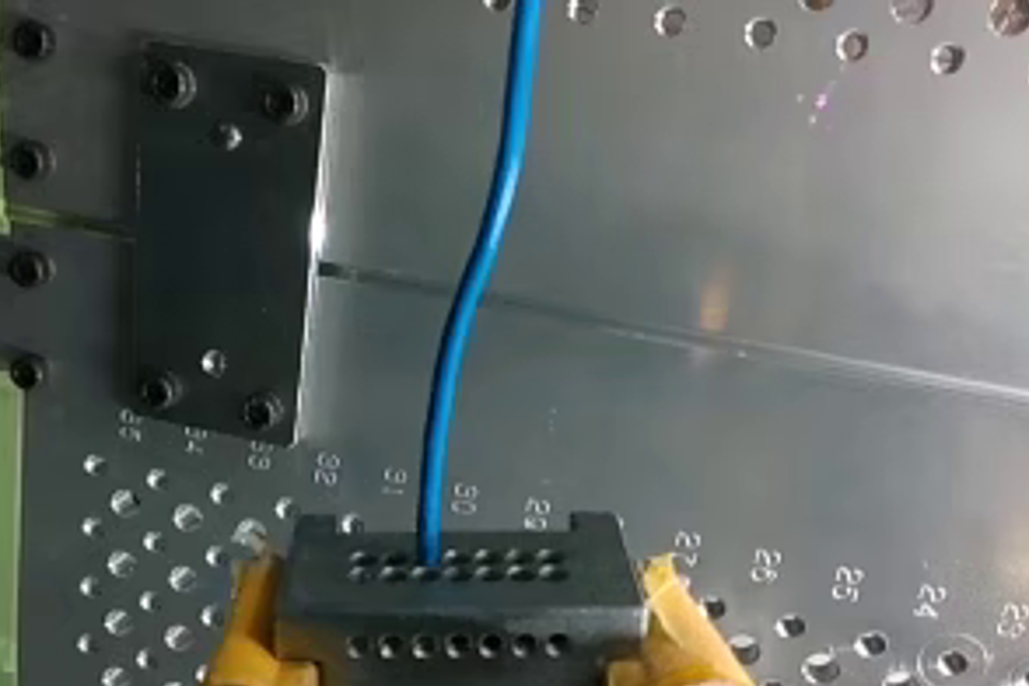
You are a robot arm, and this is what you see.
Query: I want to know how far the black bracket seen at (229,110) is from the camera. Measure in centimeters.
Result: 27 cm
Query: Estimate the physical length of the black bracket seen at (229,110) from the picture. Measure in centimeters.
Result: 10 cm
